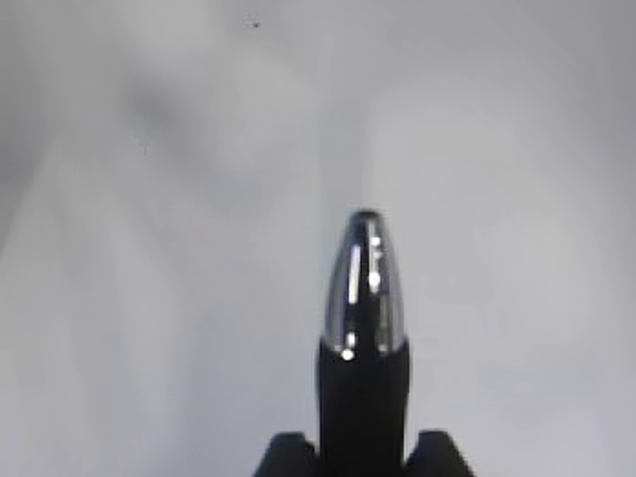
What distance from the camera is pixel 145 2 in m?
0.24

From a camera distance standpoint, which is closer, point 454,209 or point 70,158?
point 454,209

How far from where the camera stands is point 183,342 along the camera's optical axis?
0.27 m

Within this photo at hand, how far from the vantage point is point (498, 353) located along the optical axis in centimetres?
23.1

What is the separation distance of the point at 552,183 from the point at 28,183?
0.16 meters

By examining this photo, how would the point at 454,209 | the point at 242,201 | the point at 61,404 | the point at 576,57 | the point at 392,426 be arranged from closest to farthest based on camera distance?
1. the point at 392,426
2. the point at 576,57
3. the point at 454,209
4. the point at 242,201
5. the point at 61,404

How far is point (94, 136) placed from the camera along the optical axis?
0.854 feet

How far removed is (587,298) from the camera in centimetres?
21.7

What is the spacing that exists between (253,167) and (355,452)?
14.8 centimetres

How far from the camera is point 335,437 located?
10.4 centimetres

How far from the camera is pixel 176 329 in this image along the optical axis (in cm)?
27.0

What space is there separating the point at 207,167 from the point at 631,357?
0.12m

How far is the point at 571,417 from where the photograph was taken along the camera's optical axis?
22.8 cm

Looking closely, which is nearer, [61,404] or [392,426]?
[392,426]

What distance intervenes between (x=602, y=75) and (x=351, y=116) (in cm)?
6.2

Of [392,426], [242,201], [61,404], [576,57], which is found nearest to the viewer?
[392,426]

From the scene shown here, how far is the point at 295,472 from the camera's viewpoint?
10.1 cm

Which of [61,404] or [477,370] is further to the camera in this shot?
[61,404]

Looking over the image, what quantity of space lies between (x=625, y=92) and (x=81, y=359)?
18.4cm

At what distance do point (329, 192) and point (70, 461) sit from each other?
14.1 cm

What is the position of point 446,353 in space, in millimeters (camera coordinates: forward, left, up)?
(237, -34, -31)

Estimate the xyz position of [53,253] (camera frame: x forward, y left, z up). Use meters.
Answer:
(0.280, 0.081, -0.005)

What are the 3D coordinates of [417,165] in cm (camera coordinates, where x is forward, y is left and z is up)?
(22.4, -2.5, 1.8)
